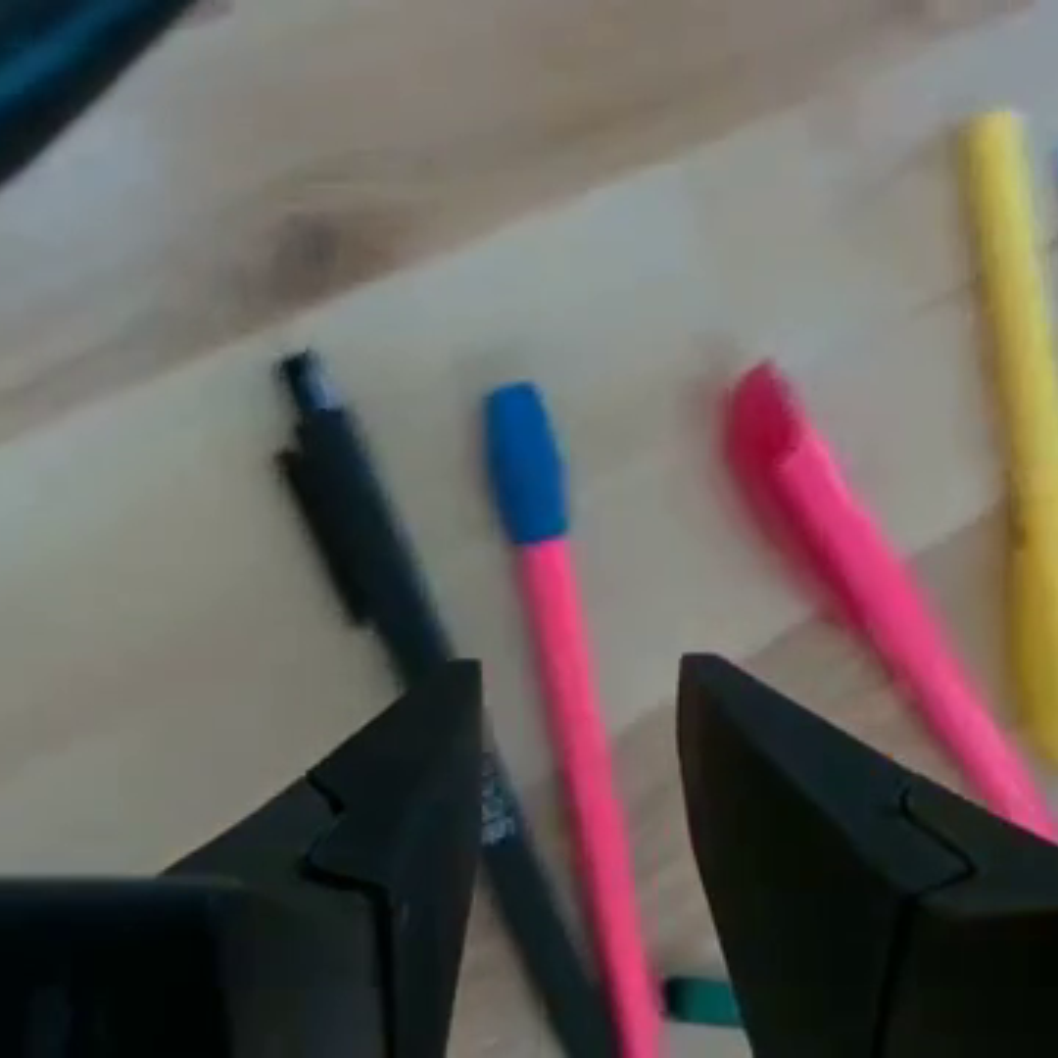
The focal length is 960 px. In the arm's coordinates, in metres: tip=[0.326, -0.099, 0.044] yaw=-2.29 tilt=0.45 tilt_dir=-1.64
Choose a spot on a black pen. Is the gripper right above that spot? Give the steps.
Black pen: at (362, 551)
Spot straight below the gripper: (447, 630)
Error right in the picture ≈ -0.014 m
Error up in the picture ≈ 0.014 m
Picture right, in the arm's axes = (cos(yaw), sin(yaw)) = (cos(-2.29), sin(-2.29)) = (-0.659, -0.752)
Picture up, in the arm's axes = (-sin(yaw), cos(yaw)) = (0.752, -0.659)
Move = error right · picture right + error up · picture up = -0.014 · (-0.659, -0.752) + 0.014 · (0.752, -0.659) = (0.020, 0.001) m
New position = tip + move = (0.326, -0.099) + (0.020, 0.001) = (0.346, -0.098) m
Length of the move = √(0.020² + 0.001²) = 0.02002 m
Lined up (within 0.02 m)? 0.02002 ≥ 0.02, so no
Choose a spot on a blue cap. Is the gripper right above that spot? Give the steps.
Blue cap: at (527, 468)
Spot straight below the gripper: (447, 630)
Error right in the picture ≈ 0.011 m
Error up in the picture ≈ 0.027 m
Picture right, in the arm's axes = (cos(yaw), sin(yaw)) = (cos(-2.29), sin(-2.29)) = (-0.659, -0.752)
Picture up, in the arm's axes = (-sin(yaw), cos(yaw)) = (0.752, -0.659)
Move = error right · picture right + error up · picture up = 0.011 · (-0.659, -0.752) + 0.027 · (0.752, -0.659) = (0.013, -0.026) m
New position = tip + move = (0.326, -0.099) + (0.013, -0.026) = (0.339, -0.125) m
Length of the move = √(0.013² + (-0.026)²) = 0.029 m
Lined up (within 0.02 m)? 0.029 ≥ 0.02, so no
